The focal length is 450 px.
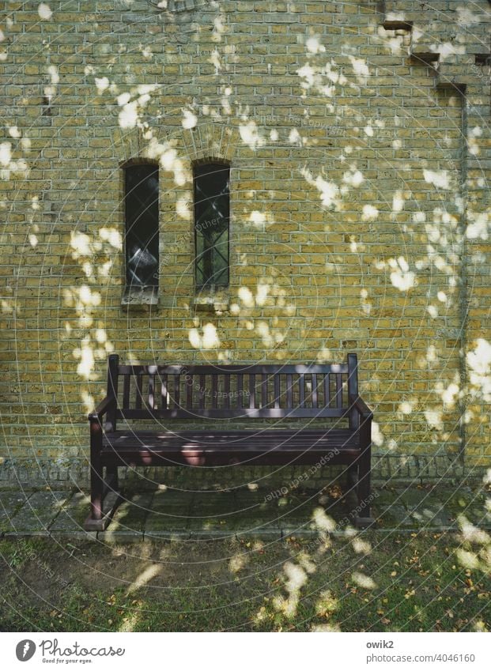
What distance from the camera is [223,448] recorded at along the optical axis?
13.2 ft

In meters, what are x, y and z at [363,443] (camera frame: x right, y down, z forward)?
(1.05, 0.97, 4.04)

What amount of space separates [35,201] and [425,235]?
4.22 metres

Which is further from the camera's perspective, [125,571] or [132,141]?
[132,141]

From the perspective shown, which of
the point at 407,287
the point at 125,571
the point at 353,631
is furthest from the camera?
the point at 407,287

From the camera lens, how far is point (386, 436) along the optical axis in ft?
16.5

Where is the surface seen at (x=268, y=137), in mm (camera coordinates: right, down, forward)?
(244, -2110, 4824)

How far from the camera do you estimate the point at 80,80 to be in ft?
15.8

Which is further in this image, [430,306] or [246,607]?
[430,306]

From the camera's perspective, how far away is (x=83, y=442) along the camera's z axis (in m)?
5.00

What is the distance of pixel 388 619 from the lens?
308cm

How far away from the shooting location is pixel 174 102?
4.81 metres

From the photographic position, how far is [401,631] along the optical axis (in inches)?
117

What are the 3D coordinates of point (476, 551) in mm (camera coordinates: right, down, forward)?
(1918, 1793, 3770)

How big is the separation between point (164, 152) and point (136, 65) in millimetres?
932

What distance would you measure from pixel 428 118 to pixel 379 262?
1.63 metres

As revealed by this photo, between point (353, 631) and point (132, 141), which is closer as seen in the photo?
point (353, 631)

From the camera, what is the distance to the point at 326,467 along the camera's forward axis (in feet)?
16.3

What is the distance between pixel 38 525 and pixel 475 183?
5.50 m

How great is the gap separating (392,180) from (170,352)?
304cm

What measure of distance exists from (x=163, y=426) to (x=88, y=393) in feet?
2.95

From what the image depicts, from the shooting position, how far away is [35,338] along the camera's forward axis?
194 inches

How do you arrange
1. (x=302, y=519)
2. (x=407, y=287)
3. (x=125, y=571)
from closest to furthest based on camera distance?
(x=125, y=571) < (x=302, y=519) < (x=407, y=287)
